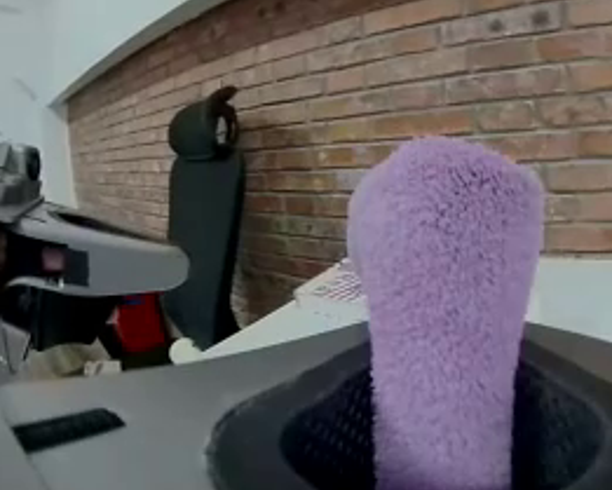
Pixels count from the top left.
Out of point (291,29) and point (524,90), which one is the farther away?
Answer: Point (291,29).
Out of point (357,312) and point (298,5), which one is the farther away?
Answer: Point (298,5).
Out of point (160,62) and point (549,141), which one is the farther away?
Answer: Point (160,62).
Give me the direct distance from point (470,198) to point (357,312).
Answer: 18.9 inches.
